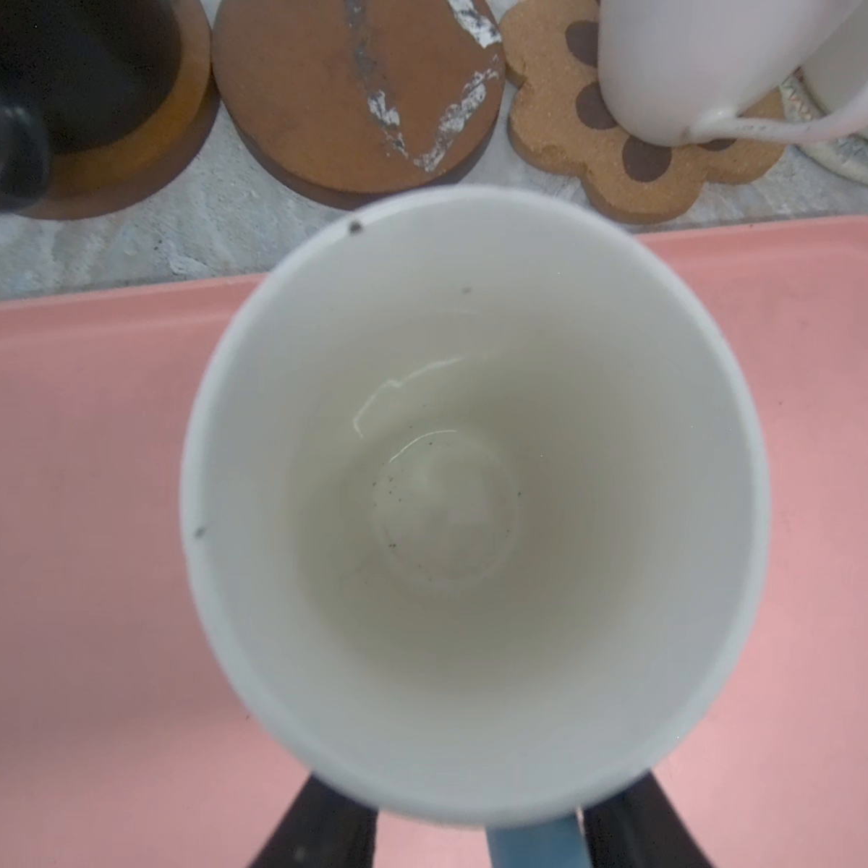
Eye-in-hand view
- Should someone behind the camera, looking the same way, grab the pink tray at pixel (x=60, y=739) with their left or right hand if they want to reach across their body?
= right
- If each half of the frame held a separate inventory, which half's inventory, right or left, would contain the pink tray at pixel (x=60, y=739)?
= left
